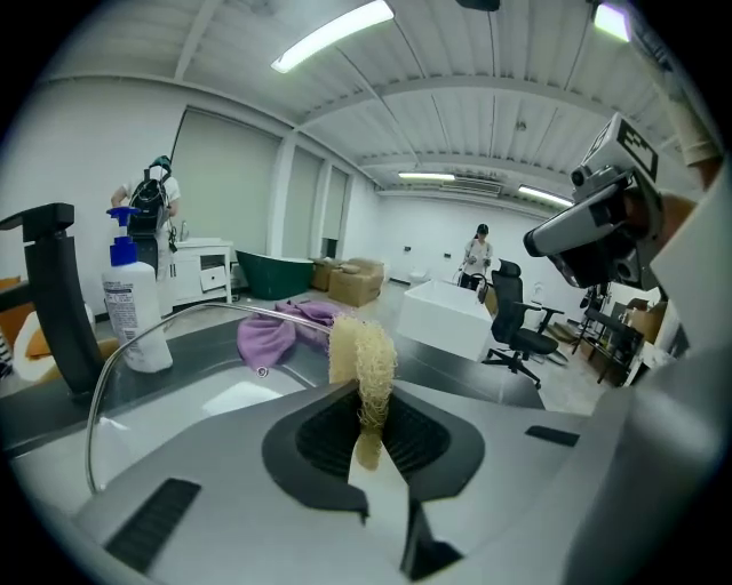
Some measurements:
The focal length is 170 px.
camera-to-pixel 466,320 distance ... 1.19 m
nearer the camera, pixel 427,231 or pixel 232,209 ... Pixel 232,209
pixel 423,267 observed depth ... 4.53 m
